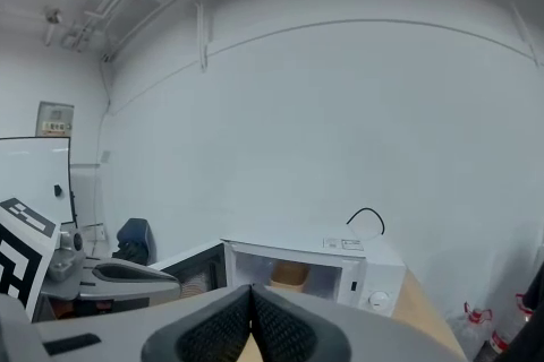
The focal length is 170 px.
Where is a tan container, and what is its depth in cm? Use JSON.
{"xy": [289, 275], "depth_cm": 50.7}
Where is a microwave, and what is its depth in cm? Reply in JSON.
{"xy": [349, 270], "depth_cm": 31.8}
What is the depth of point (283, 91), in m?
0.85
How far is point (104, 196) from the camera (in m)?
1.77
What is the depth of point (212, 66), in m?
1.01
